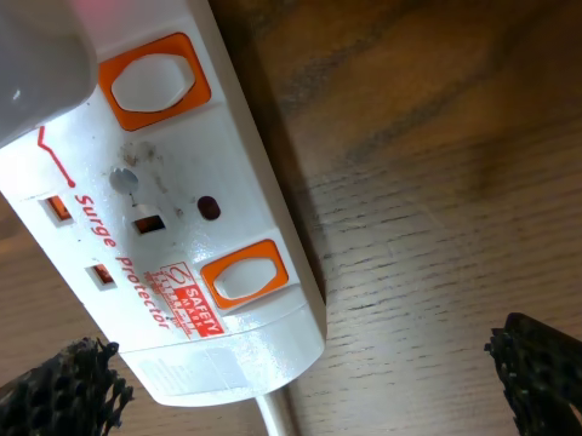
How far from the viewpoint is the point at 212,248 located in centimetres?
10.3

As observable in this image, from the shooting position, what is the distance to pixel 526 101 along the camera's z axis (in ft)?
0.328

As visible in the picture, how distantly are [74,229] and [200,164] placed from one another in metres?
0.040

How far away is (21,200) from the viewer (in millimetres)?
101

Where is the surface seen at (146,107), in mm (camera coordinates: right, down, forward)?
(-32, -25, 87)

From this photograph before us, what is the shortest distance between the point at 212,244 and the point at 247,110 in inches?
1.42

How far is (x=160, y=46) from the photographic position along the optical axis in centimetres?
8.3

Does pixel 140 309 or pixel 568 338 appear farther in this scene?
pixel 140 309

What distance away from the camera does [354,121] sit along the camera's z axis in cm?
10.7

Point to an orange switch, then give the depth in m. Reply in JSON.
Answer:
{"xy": [149, 79], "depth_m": 0.085}

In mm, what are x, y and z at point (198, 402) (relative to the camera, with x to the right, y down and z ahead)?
(-31, 63, 132)

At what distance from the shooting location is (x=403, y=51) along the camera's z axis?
0.098 m

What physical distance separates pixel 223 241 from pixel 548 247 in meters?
0.097

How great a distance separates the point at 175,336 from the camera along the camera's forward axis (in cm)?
11.8

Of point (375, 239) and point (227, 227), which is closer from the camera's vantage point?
point (227, 227)

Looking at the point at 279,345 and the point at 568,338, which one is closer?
the point at 568,338

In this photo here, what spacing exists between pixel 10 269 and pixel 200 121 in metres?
0.113

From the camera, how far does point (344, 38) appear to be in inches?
3.84
